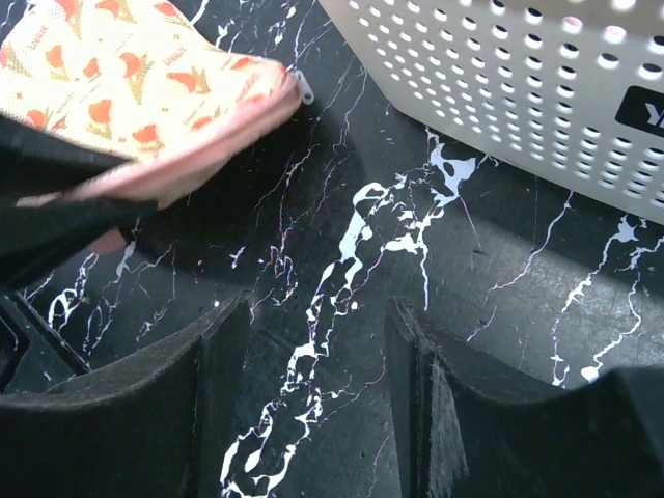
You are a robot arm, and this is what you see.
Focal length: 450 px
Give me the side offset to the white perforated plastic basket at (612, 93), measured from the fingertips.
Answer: right 87mm
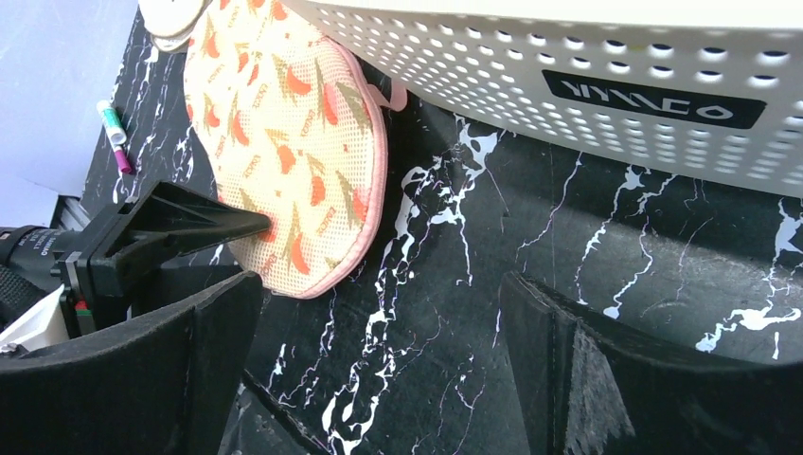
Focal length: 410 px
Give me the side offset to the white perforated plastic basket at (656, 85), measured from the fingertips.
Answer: right 77mm
